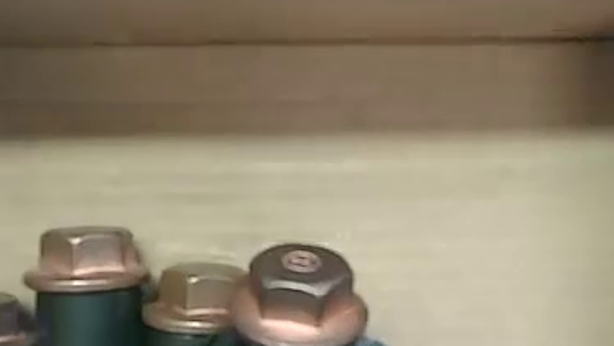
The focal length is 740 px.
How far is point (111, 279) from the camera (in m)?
0.12
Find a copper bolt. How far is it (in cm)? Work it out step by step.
Pixel: (81, 257)
Edges: (40, 258), (140, 258)
Span in the image = 140 − 40 = 100 px
True span ≈ 1.7 cm
Distance from the camera = focal length × true span / span in the image = 740 × 1.7 / 100 = 12.6 cm
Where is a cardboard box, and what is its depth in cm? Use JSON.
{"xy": [565, 154], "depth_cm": 14.4}
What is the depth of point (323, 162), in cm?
14.3
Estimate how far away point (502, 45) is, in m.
0.14
